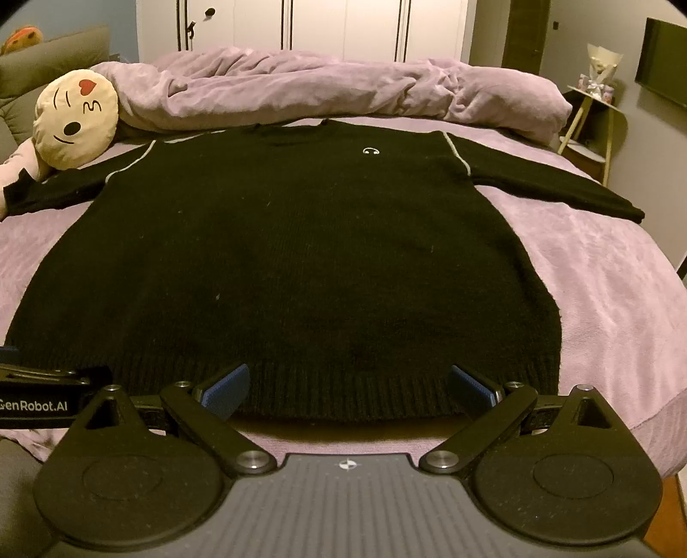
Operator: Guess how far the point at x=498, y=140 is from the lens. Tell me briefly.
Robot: 64.6 centimeters, roughly.
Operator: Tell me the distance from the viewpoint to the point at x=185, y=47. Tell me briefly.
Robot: Somewhere near 165.8 centimeters.
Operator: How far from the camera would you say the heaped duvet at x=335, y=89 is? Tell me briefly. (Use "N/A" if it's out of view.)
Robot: Close to 66.0 centimeters.
